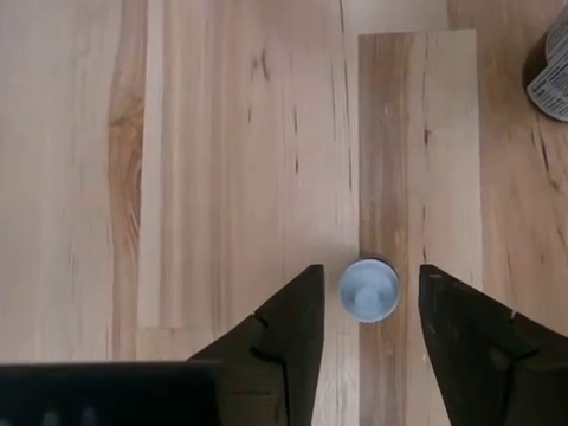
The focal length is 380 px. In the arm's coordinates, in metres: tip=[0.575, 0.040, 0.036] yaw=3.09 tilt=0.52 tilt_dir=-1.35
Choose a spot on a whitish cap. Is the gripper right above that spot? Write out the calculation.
Whitish cap: at (368, 294)
Going straight down, the gripper lands at: (376, 278)
Error right in the image ≈ -0.002 m
Error up in the image ≈ -0.004 m
Image right, in the arm's axes = (cos(yaw), sin(yaw)) = (cos(3.09), sin(3.09)) = (-0.999, 0.052)
Image up, in the arm's axes = (-sin(yaw), cos(yaw)) = (-0.052, -0.999)
Move = error right × image right + error up × image up = -0.002 × (-0.999, 0.052) + (-0.004) × (-0.052, -0.999) = (0.002, 0.004) m
Target = tip + move = (0.575, 0.040) + (0.002, 0.004) = (0.577, 0.044) m
Length of the move = √(0.002² + 0.004²) = 0.004 m
Lined up (within 0.02 m)? 0.004 < 0.02, so yes
